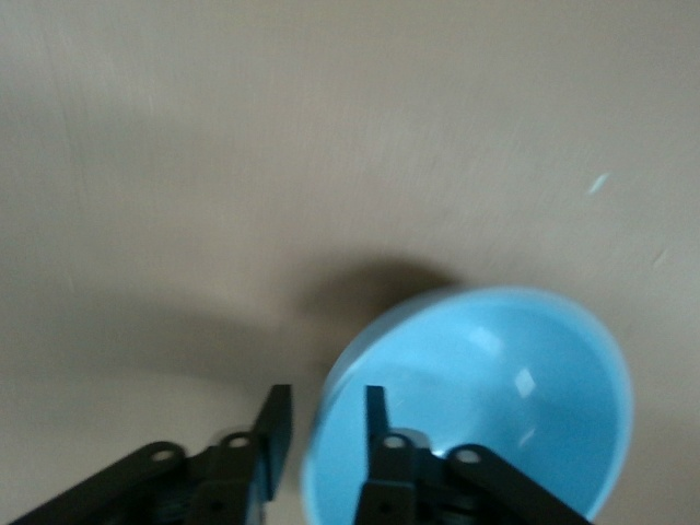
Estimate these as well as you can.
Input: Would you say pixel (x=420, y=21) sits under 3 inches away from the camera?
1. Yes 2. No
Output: 2.
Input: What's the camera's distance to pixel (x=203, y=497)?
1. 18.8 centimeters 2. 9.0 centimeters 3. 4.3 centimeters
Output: 2.
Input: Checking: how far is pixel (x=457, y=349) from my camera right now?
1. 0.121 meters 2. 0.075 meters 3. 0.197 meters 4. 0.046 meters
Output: 3.
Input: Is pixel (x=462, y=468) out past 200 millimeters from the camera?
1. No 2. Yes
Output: 1.
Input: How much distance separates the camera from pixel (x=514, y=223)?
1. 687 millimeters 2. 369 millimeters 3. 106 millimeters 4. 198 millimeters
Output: 4.
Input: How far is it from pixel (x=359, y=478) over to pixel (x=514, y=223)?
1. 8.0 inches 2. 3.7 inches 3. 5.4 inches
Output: 3.
